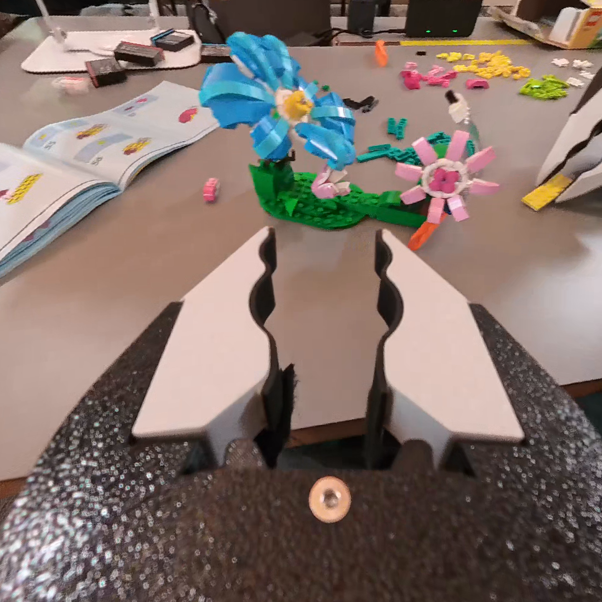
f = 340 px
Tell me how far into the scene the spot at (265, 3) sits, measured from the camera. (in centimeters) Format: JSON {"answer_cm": 54.5}
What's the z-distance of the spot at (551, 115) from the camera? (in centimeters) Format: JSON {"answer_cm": 36.8}
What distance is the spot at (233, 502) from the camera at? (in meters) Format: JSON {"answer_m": 0.054}
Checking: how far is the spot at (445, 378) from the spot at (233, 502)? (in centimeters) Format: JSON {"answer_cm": 4.7}
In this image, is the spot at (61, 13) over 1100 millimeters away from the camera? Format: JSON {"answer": true}
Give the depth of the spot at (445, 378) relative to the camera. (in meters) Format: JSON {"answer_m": 0.072}
